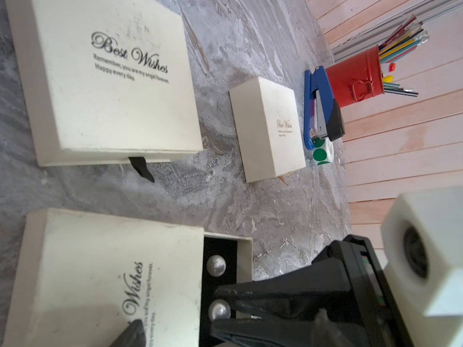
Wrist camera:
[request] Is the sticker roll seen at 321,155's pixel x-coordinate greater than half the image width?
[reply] Yes.
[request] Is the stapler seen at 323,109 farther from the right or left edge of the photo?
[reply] Left.
